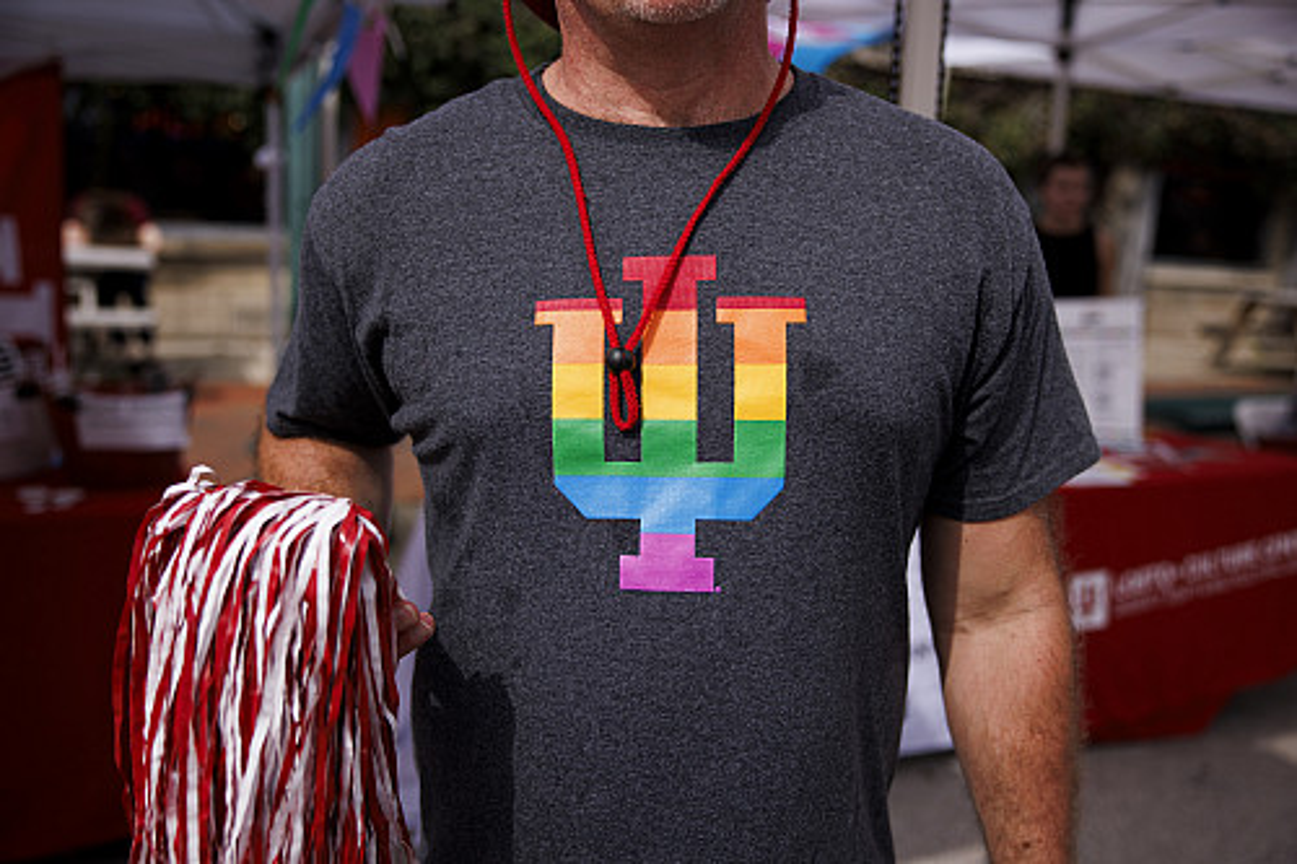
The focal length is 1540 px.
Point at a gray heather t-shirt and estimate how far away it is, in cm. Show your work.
Position in the image: (727, 486)
Edges: (626, 860), (719, 128)
Span in the image = √((719 - 626)² + (860 - 128)²) = 738 px
Actual span ≈ 51.1 cm
Depth = focal length × actual span / span in the image = 1540 × 51.1 / 738 = 106.6 cm
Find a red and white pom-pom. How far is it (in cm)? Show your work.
Position in the image: (260, 681)
Edges: (245, 483), (271, 857)
Span in the image = √((271 - 245)² + (857 - 483)²) = 375 px
Actual span ≈ 23.9 cm
Depth = focal length × actual span / span in the image = 1540 × 23.9 / 375 = 98.1 cm
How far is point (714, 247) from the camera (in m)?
1.065
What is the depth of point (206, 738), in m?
0.978
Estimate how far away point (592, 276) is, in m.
1.063
